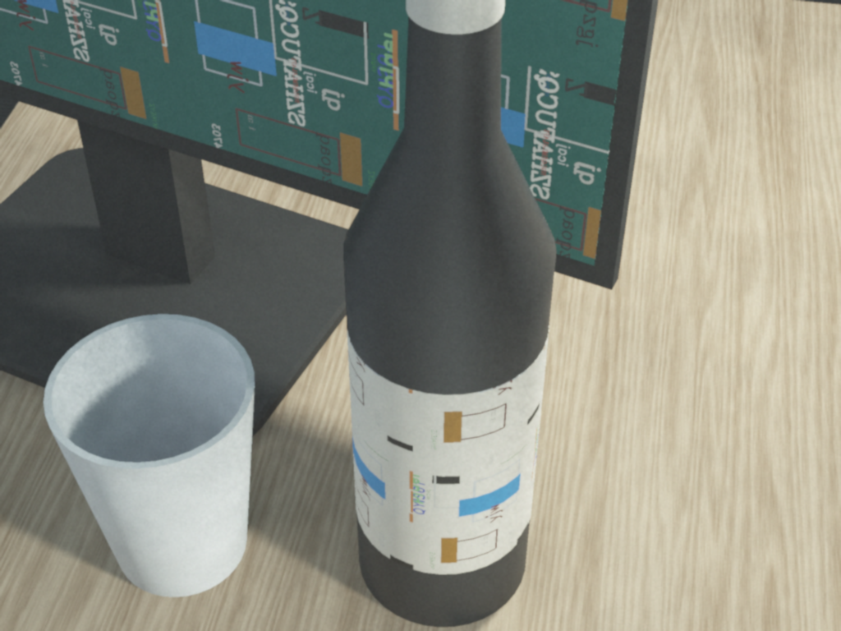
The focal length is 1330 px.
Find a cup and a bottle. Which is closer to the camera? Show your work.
Cup: at (157, 416), depth ≈ 59.5 cm
Bottle: at (448, 334), depth ≈ 45.2 cm
Compare the depths: 45.2 < 59.5
Answer: bottle
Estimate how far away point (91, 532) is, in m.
0.613
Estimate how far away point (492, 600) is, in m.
0.575
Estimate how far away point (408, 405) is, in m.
0.481
